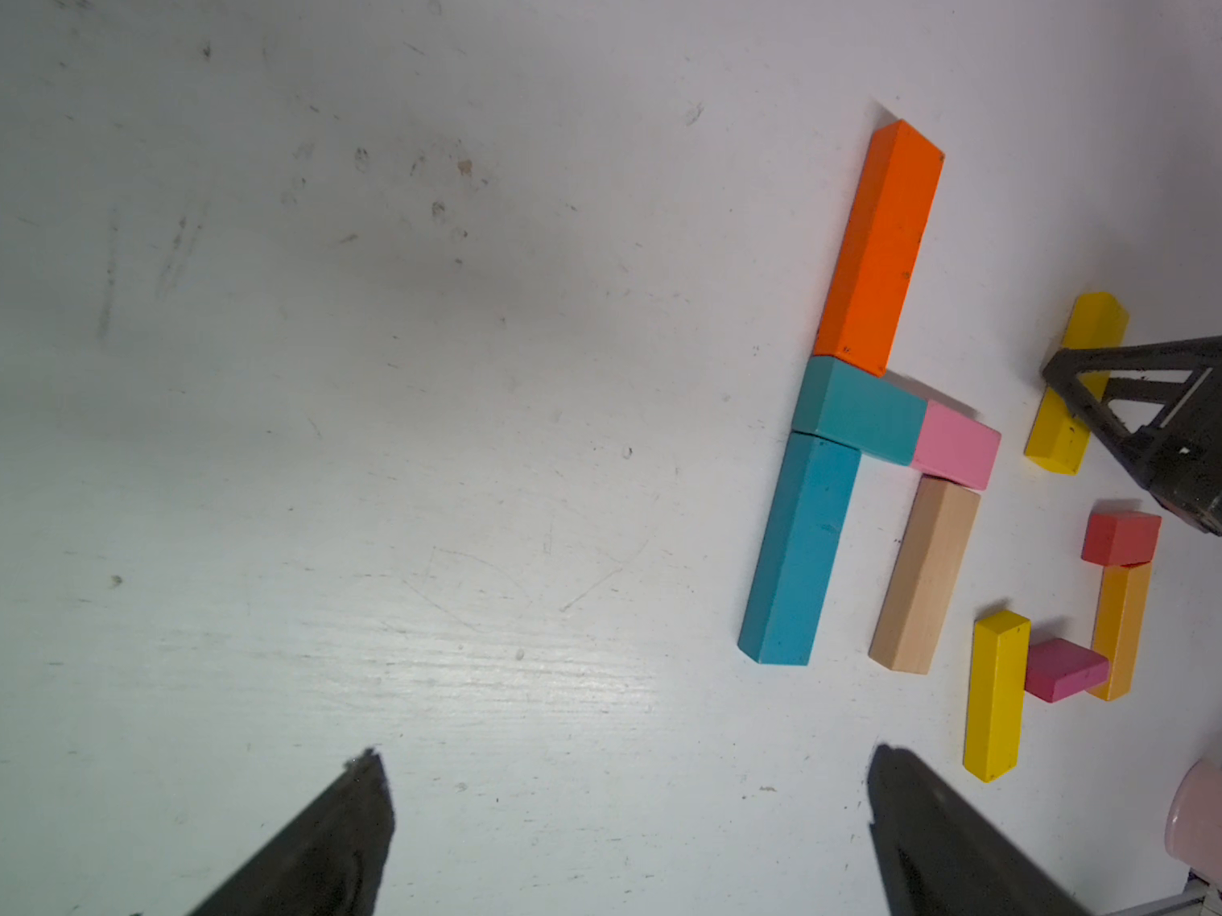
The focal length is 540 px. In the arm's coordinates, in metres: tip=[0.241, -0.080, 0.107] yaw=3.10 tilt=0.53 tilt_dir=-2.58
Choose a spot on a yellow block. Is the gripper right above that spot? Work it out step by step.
Yellow block: pixel (1055, 436)
Where the gripper would land: (512, 582)
Error right in the picture ≈ 0.296 m
Error up in the picture ≈ 0.031 m
Picture right, in the arm's axes = (cos(yaw), sin(yaw)) = (cos(3.10), sin(3.10)) = (-0.999, 0.042)
Picture up, in the arm's axes = (-sin(yaw), cos(yaw)) = (-0.042, -0.999)
Move = error right · picture right + error up · picture up = 0.296 · (-0.999, 0.042) + 0.031 · (-0.042, -0.999) = (-0.297, -0.019) m
New position = tip + move = (0.241, -0.080) + (-0.297, -0.019) = (-0.056, -0.099) m
Length of the move = √((-0.297)² + (-0.019)²) = 0.298 m
Lined up (within 0.02 m)? 0.298 ≥ 0.02, so no
